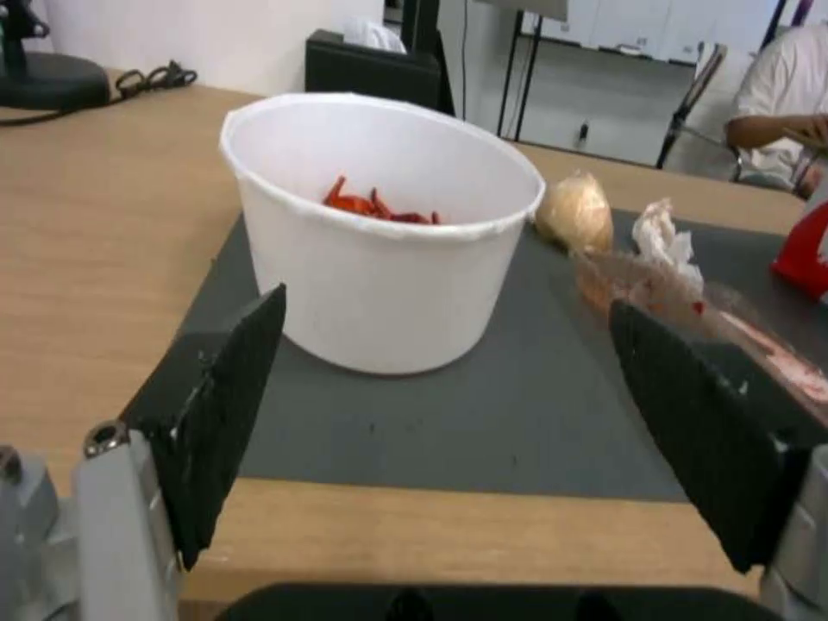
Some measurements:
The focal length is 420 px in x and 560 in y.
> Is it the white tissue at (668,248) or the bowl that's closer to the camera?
The bowl
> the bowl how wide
170 millimetres
